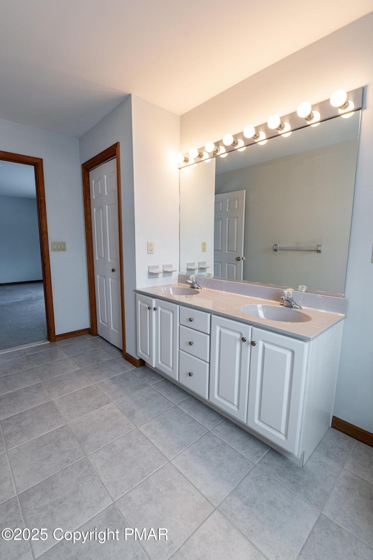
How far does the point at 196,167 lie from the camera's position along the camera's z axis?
235cm

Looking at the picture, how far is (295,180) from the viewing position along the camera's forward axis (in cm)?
170

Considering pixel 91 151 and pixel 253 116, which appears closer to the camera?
pixel 253 116

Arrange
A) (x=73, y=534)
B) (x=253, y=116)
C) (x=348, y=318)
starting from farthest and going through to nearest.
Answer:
1. (x=253, y=116)
2. (x=348, y=318)
3. (x=73, y=534)

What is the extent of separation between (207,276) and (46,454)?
1.68 metres

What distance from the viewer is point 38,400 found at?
1.93m

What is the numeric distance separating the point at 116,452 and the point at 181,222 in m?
1.89

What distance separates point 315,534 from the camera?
41.4 inches

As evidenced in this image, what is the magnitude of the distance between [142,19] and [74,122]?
1487 mm

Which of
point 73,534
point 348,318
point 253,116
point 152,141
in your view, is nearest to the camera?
point 73,534

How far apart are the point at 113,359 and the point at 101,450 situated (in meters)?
1.16

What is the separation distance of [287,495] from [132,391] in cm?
124

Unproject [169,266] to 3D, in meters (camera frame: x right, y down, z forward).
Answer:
(-0.17, -0.13, 2.48)

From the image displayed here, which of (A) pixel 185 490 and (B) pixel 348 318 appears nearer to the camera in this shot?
(A) pixel 185 490

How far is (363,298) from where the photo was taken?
4.80 ft

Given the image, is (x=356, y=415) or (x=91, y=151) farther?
(x=91, y=151)

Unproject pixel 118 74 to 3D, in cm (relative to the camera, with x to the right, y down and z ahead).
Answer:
(-48, -145, 181)

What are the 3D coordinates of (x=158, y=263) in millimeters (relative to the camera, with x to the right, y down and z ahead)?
(-260, -151, 2418)

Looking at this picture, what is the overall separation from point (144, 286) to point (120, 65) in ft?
5.31

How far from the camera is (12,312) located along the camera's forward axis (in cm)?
422

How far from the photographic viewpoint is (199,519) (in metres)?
1.11

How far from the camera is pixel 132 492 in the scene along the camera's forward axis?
122 centimetres

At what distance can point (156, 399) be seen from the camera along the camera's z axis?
76.3 inches
